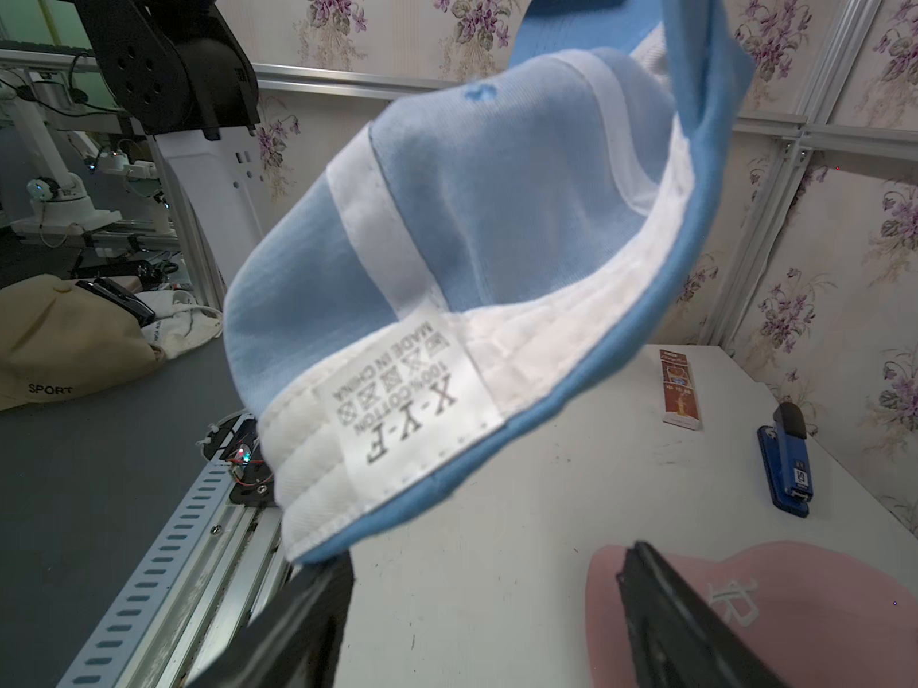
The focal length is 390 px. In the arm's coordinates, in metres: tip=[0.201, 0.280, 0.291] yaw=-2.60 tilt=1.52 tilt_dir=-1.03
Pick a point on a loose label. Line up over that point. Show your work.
Loose label: pixel (407, 394)
Where the gripper would land: (481, 562)
Offset right in the picture ~ -0.020 m
Offset up in the picture ~ 0.012 m
Picture right, in the arm's axes = (cos(yaw), sin(yaw)) = (cos(-2.60), sin(-2.60)) = (-0.857, -0.516)
Picture up, in the arm's axes = (-sin(yaw), cos(yaw)) = (0.516, -0.857)
Move = offset right * picture right + offset up * picture up = -0.020 * (-0.857, -0.516) + 0.012 * (0.516, -0.857) = (0.023, 0.000) m
New position = tip + move = (0.201, 0.280) + (0.023, 0.000) = (0.224, 0.280) m
Length of the move = sqrt(0.023**2 + 0.000**2) = 0.023 m
Lined up to begin with (within 0.02 m)? 0.023 >= 0.02, so no
